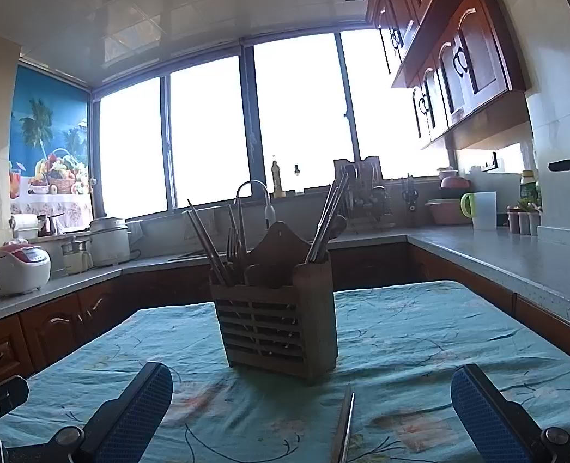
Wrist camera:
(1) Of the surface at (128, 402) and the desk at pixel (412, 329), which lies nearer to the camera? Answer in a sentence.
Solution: Of the surface at (128, 402) and the desk at pixel (412, 329), the camera is closer to the surface at (128, 402).
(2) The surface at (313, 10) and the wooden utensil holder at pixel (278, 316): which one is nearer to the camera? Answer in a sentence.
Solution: Depth-wise, of the surface at (313, 10) and the wooden utensil holder at pixel (278, 316), the nearer is the wooden utensil holder at pixel (278, 316).
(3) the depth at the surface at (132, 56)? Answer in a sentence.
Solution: The camera's distance to the surface at (132, 56) comes out to 2.11 m.
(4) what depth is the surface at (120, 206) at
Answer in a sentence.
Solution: Seen from the camera, the surface at (120, 206) lies at a depth of 2.41 m.
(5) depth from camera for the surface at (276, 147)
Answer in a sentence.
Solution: Relative to the camera, the surface at (276, 147) sits at a depth of 2.22 m.
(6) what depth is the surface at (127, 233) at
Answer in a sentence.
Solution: The depth of the surface at (127, 233) is 2.04 m.
